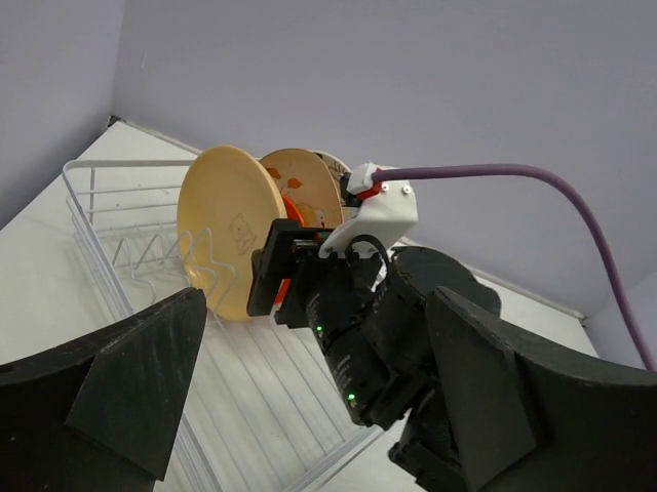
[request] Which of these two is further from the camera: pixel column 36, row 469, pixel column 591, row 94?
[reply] pixel column 591, row 94
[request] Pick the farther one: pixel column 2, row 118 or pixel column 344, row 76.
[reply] pixel column 344, row 76
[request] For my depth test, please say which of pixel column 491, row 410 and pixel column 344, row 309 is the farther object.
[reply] pixel column 344, row 309
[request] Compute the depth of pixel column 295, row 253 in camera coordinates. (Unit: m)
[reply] 0.298 metres
